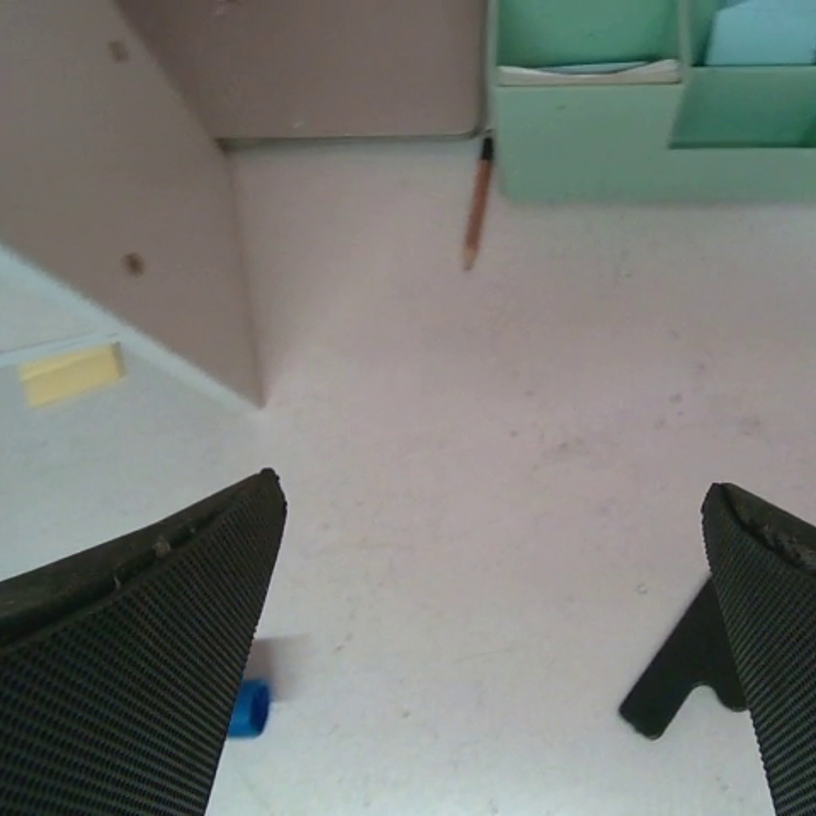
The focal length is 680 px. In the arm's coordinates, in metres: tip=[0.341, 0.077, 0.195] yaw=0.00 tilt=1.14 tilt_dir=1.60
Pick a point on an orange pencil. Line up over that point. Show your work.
Orange pencil: at (473, 237)
Spot straight below the gripper: (522, 551)
Offset right in the image: about -0.026 m
Offset up in the image: about 0.168 m
Image right, in the arm's axes = (cos(yaw), sin(yaw)) = (cos(0.00), sin(0.00)) = (1.000, 0.000)
Image up, in the arm's axes = (-sin(yaw), cos(yaw)) = (0.000, 1.000)
Move = offset right * image right + offset up * image up = -0.026 * (1.000, 0.000) + 0.168 * (0.000, 1.000) = (-0.026, 0.168) m
Goal = tip + move = (0.341, 0.077) + (-0.026, 0.168) = (0.315, 0.245) m
Distance to move = sqrt((-0.026)^2 + 0.168^2) = 0.170 m
Already lined up (within 0.02 m)? 0.170 >= 0.02, so no
